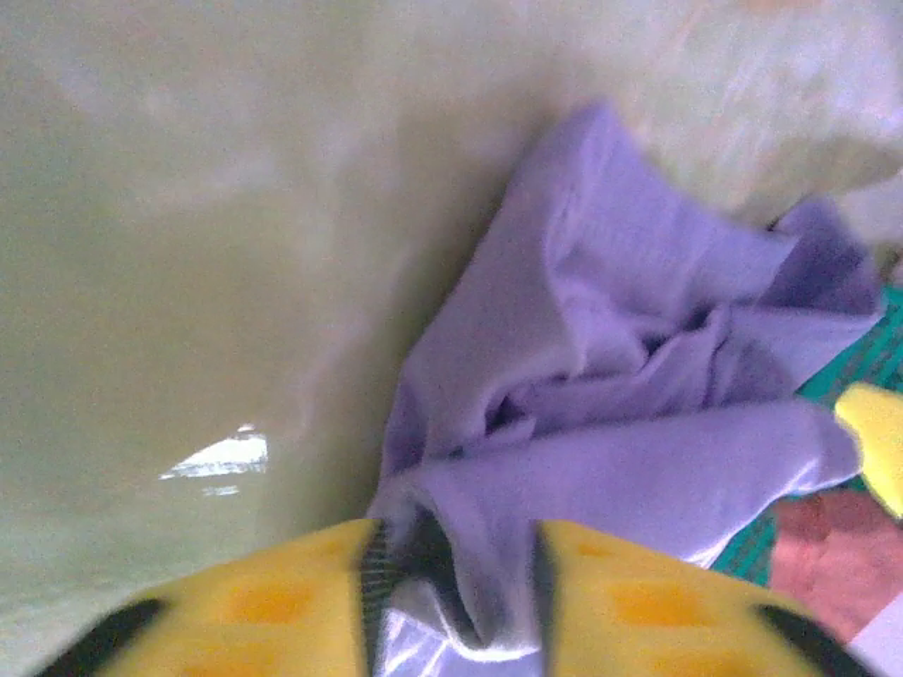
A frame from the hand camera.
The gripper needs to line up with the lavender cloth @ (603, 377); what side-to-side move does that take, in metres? right by 0.036 m
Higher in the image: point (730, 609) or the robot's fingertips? the robot's fingertips
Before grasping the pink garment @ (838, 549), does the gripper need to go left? no
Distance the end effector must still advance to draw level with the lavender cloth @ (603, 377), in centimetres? 4.9 cm
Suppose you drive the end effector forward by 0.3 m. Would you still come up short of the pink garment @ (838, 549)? no
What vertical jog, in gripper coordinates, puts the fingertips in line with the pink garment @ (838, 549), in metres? down by 0.209 m
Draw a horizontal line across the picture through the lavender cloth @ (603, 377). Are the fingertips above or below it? below
